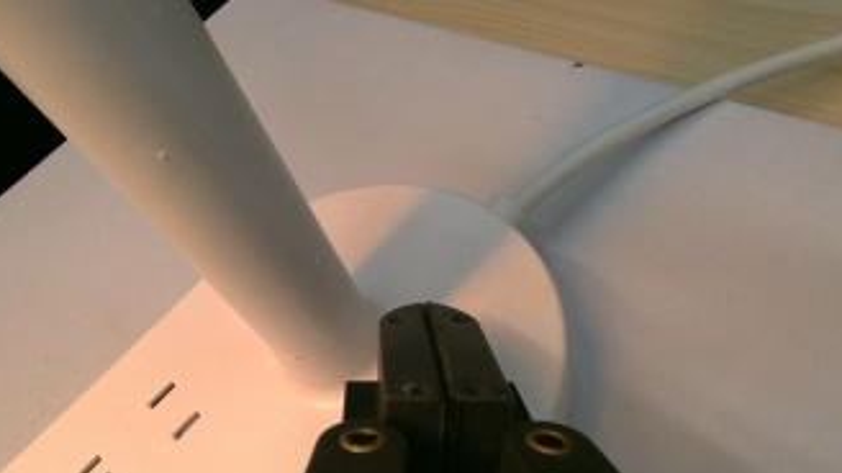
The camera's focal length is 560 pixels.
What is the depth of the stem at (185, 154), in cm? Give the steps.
Real size ≈ 2.1 cm
Edges: (135, 202), (245, 98)
Apparent size = √((245 - 135)² + (202 - 98)²) = 151 px
Depth = focal length × real size / apparent size = 560 × 2.1 / 151 = 7.8 cm
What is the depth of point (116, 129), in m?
0.067
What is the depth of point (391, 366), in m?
0.082
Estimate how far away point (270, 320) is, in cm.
10.5
